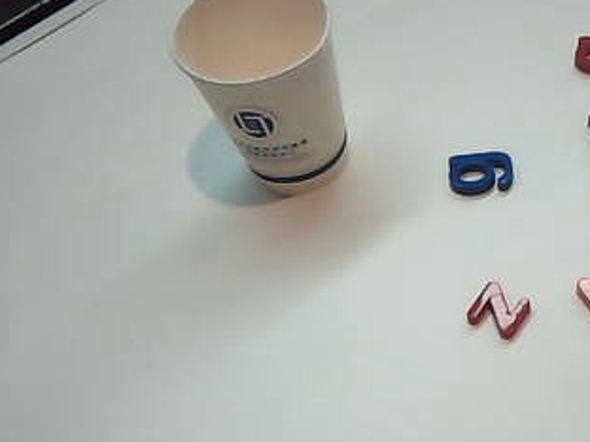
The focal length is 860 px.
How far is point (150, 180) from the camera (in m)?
0.460
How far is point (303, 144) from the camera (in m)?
0.409
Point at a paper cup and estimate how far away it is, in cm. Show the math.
Pixel: (254, 38)
Edges: (220, 118), (329, 43)
Apparent size = √((329 − 220)² + (118 − 43)²) = 132 px
Actual size ≈ 6.2 cm
Depth = focal length × actual size ÷ apparent size = 860 × 6.2 ÷ 132 = 40.4 cm
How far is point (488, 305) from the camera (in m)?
0.383
